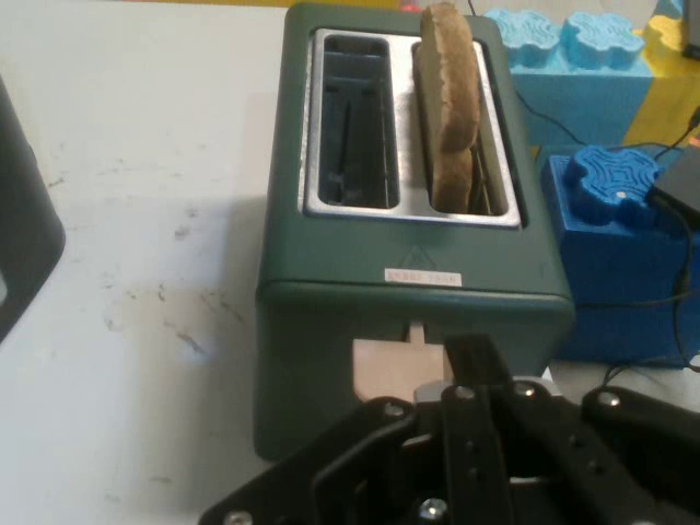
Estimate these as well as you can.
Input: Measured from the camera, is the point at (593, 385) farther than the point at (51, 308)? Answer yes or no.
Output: yes
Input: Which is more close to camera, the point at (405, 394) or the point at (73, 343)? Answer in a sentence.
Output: In this photo, of the point at (405, 394) and the point at (73, 343), the one closer to the camera is the point at (405, 394).
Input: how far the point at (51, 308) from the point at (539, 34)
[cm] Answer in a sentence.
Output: The vector from the point at (51, 308) to the point at (539, 34) has a length of 95.7 centimeters.
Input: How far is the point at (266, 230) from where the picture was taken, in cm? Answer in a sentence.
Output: The point at (266, 230) lies at roughly 27.7 centimeters from the camera.
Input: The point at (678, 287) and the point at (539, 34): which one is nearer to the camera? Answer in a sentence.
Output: The nearer to the camera, of the point at (678, 287) and the point at (539, 34), is the point at (678, 287).
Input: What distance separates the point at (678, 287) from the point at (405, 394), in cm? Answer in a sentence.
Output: A straight line from the point at (678, 287) to the point at (405, 394) would be 81.6 centimeters long.
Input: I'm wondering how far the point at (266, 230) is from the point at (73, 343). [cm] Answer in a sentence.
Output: A straight line from the point at (73, 343) to the point at (266, 230) would be 19.2 centimeters long.
